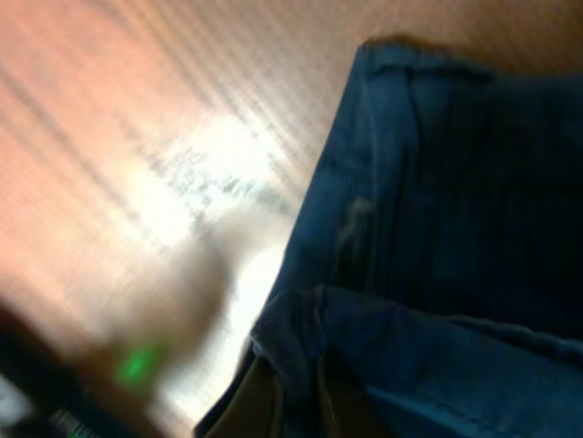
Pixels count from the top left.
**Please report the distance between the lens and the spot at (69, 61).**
7.4 inches

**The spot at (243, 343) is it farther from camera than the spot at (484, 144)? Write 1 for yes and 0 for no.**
1

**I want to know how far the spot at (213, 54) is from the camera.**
6.9 inches

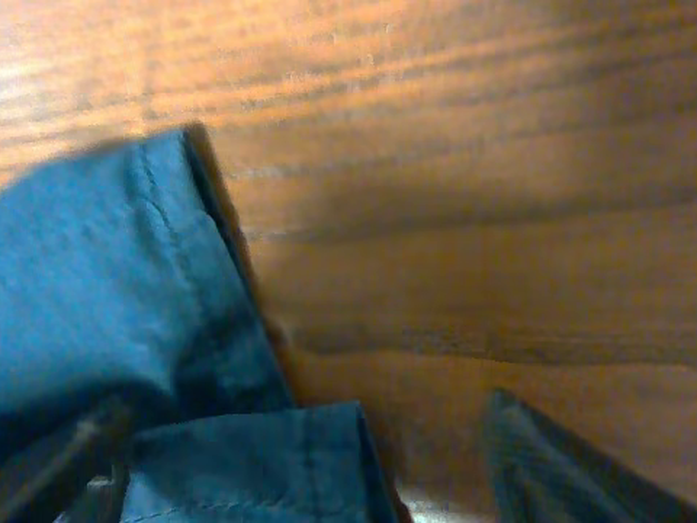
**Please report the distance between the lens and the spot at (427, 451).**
4.1 inches

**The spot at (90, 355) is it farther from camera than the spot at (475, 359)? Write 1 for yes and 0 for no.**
1

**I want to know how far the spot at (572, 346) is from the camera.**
3.9 inches

